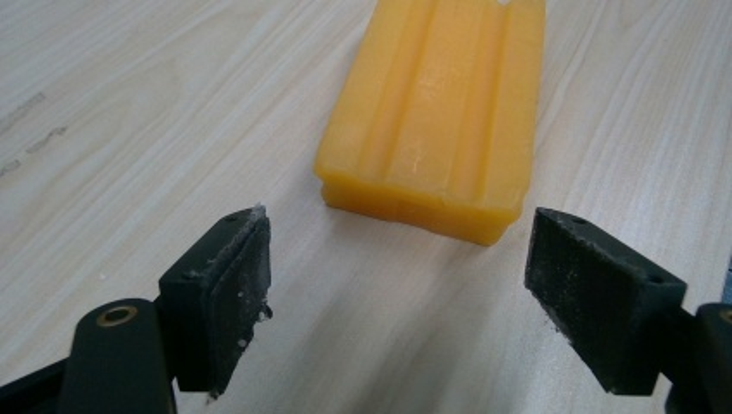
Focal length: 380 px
please estimate depth for the block at [435, 112]
Answer in centimetres.
roughly 14 cm
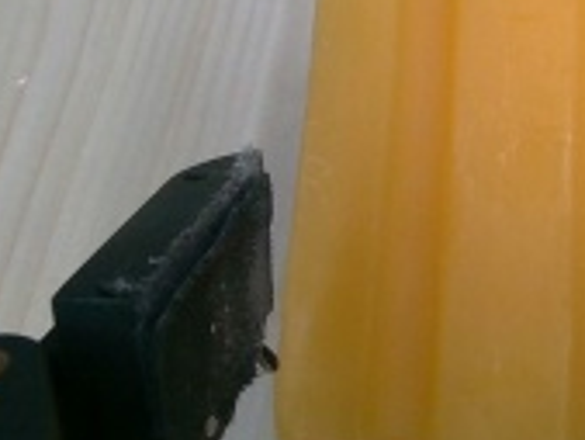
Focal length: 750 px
please estimate depth for the spot at [32, 323]
Answer in centimetres.
roughly 24 cm
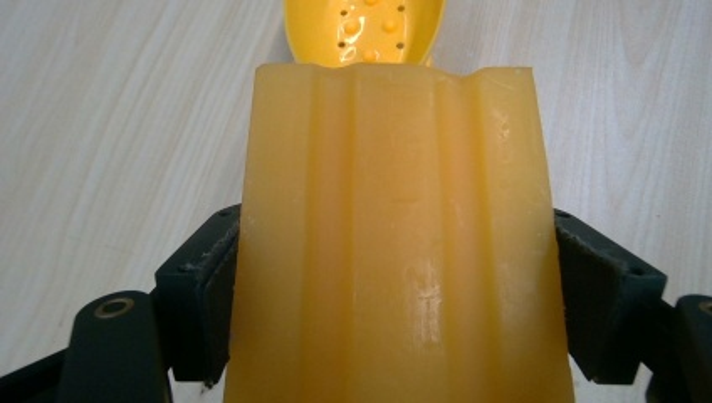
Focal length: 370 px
please estimate depth for the orange ribbed block at [395, 244]
Answer in centimetres.
roughly 7 cm
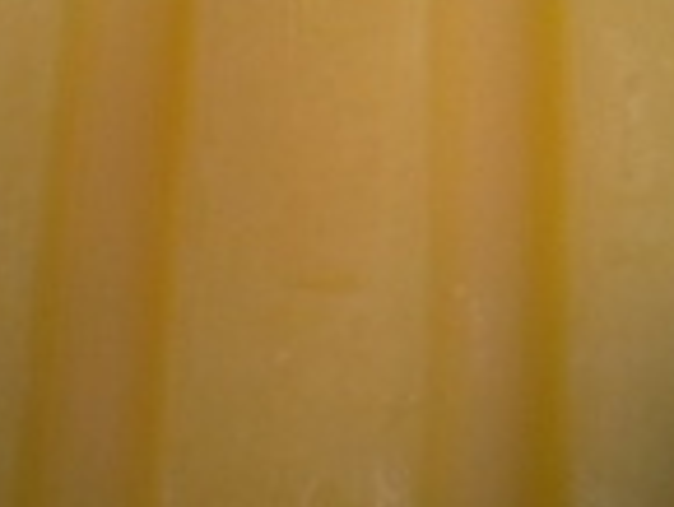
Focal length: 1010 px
please estimate depth for the block at [299, 402]
Answer in centimetres.
roughly 7 cm
